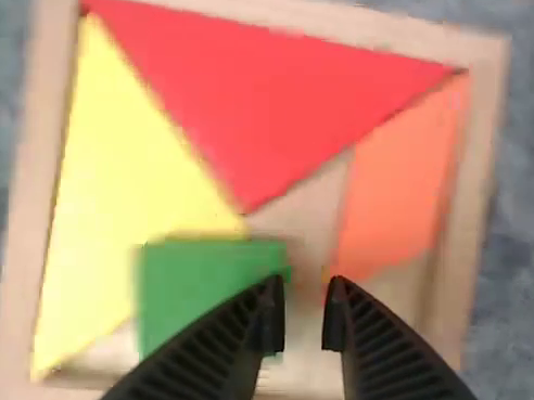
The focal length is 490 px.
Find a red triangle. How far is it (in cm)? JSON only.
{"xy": [270, 84], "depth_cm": 13.2}
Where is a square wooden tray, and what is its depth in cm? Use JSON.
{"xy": [478, 204], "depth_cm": 13.8}
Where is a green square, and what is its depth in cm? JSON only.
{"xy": [195, 283], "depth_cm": 12.9}
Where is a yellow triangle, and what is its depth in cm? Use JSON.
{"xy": [119, 180], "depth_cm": 13.1}
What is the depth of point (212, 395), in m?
0.088
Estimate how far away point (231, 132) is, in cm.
13.2
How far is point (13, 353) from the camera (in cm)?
13.0
